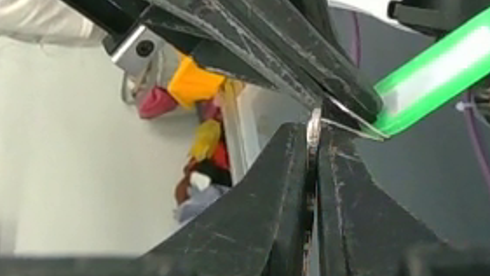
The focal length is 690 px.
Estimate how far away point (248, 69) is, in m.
0.196
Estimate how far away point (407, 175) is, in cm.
65.9
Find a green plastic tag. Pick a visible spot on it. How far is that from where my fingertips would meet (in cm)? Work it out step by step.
Where the fingertips would meet: at (310, 138), depth ≈ 14.9 cm
Green plastic tag: at (454, 63), depth ≈ 15.5 cm
Ahead = object depth − fingertip depth = 15.5 − 14.9 = 0.6 cm
Right of the fingertips ≈ 3.2 cm
Down from the fingertips ≈ -1.6 cm
Straight-line distance = √(ahead² + right² + down²) = √(0.6² + 3.2² + (-1.6)²) = 3.6 cm
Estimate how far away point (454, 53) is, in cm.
15.6
